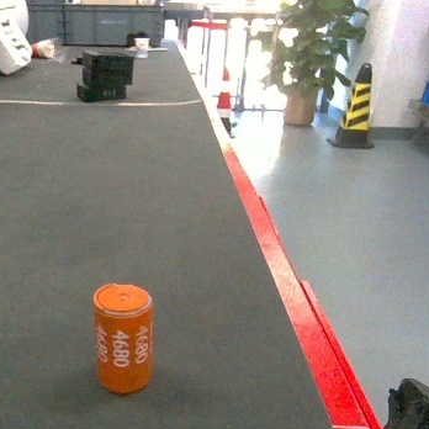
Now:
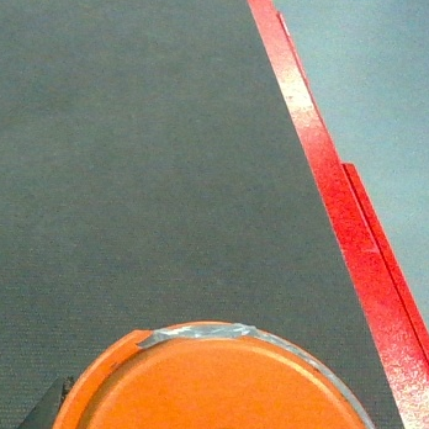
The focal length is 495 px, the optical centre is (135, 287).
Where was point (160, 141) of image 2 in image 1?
[173, 271]
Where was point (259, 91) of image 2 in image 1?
[243, 242]
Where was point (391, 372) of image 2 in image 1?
[324, 394]
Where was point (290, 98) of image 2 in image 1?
[265, 245]
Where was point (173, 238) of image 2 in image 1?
[179, 322]
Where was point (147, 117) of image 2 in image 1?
[165, 258]
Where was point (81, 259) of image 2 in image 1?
hidden
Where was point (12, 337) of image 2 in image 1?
[75, 370]
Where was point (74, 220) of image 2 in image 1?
hidden
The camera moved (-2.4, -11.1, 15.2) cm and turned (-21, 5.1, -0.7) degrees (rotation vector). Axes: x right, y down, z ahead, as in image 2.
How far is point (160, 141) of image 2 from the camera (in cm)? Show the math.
In image 1: (173, 271)
Lens distortion: small
Corrected for the turn = (173, 271) rotated by (21, -5.1, 0.7) degrees = (131, 79)
Parallax in y = 79 − 141 = -62 px
Pixels from centre = 79 − 287 = -208 px
Depth = (focal length × move down − pixels from centre × move ahead) ÷ parallax = (495 × (-11.1) − (-208) × 15.2) ÷ (-62) = (-5494.5 − (-3161.6)) ÷ (-62) = -2332.9 ÷ (-62) = 37.6 cm
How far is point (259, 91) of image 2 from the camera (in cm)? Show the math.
In image 1: (243, 242)
Lens distortion: small
Corrected for the turn = (243, 242) rotated by (21, -5.1, 0.7) degrees = (208, 47)
Parallax in x = 208 − 259 = -51 px
Pixels from centre = 208 − 135 = 73 px
Depth = (focal length × move right − pixels from centre × move ahead) ÷ parallax = (495 × (-2.4) − 73 × 15.2) ÷ (-51) = (-1188 − 1109.6) ÷ (-51) = -2297.6 ÷ (-51) = 45.1 cm
